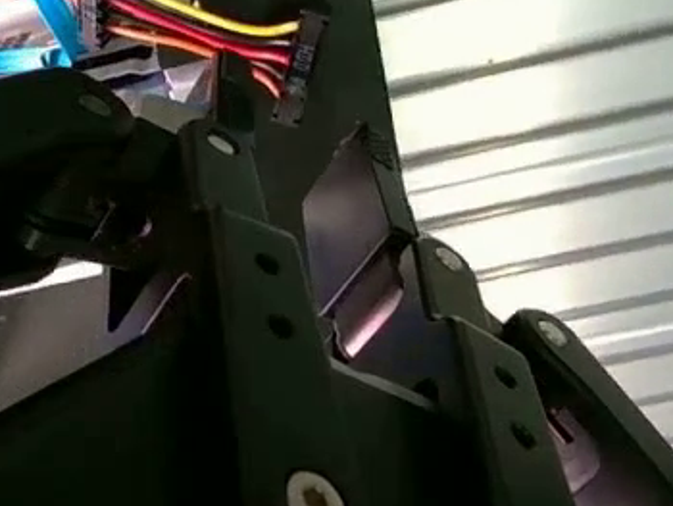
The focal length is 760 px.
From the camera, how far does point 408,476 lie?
3.37 inches

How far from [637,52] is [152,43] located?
27.8 centimetres

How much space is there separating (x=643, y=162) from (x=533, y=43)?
0.303 ft

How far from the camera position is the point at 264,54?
0.515 feet

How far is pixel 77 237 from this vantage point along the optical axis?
10.4 cm

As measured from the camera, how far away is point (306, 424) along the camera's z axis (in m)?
0.075

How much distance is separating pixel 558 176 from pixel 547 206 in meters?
0.018

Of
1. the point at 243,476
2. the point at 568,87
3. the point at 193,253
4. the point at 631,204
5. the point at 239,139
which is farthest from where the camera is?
the point at 631,204

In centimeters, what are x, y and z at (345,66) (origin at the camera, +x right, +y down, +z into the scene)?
(0.2, -4.2, 17.0)

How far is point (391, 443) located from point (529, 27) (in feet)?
1.004

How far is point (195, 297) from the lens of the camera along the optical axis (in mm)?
89

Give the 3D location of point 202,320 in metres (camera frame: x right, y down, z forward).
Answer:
(-0.015, 0.007, 0.085)

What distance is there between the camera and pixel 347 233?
13.9 cm

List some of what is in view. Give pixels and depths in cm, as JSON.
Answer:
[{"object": "red-yellow-black power connector", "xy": [289, 64], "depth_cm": 15.5}]

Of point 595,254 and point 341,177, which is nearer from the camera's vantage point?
point 341,177

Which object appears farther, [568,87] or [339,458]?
[568,87]

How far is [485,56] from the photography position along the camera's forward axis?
0.361 m

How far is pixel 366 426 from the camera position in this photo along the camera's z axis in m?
0.089
